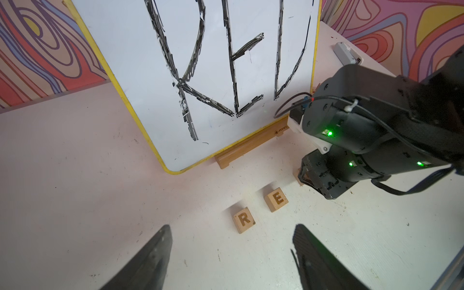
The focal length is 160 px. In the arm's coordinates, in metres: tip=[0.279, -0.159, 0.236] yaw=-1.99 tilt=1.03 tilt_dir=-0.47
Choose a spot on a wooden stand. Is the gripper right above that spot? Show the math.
Wooden stand: at (276, 129)
Going straight down, the gripper lands at: (223, 246)
Gap right in the picture ≈ 0.107 m
Gap up in the picture ≈ 0.201 m
Picture right, in the arm's axes = (cos(yaw), sin(yaw)) = (cos(-1.99), sin(-1.99)) = (-0.407, -0.913)
Picture up, in the arm's axes = (-sin(yaw), cos(yaw)) = (0.913, -0.407)
Move = gap right × picture right + gap up × picture up = 0.107 × (-0.407, -0.913) + 0.201 × (0.913, -0.407) = (0.140, -0.179) m
Goal = tip + move = (0.279, -0.159) + (0.140, -0.179) = (0.419, -0.338) m
Distance to move = √(0.140² + (-0.179)²) = 0.227 m
Lined up (within 0.02 m)? 0.227 ≥ 0.02, so no
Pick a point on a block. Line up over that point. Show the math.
Block: at (276, 199)
Going straight down, the gripper lands at: (223, 246)
Gap right in the picture ≈ 0.099 m
Gap up in the picture ≈ 0.071 m
Picture right, in the arm's axes = (cos(yaw), sin(yaw)) = (cos(-1.99), sin(-1.99)) = (-0.407, -0.913)
Picture up, in the arm's axes = (-sin(yaw), cos(yaw)) = (0.913, -0.407)
Move = gap right × picture right + gap up × picture up = 0.099 × (-0.407, -0.913) + 0.071 × (0.913, -0.407) = (0.025, -0.119) m
Goal = tip + move = (0.279, -0.159) + (0.025, -0.119) = (0.304, -0.278) m
Distance to move = √(0.025² + (-0.119)²) = 0.122 m
Lined up before moving (within 0.02 m)? 0.122 ≥ 0.02, so no
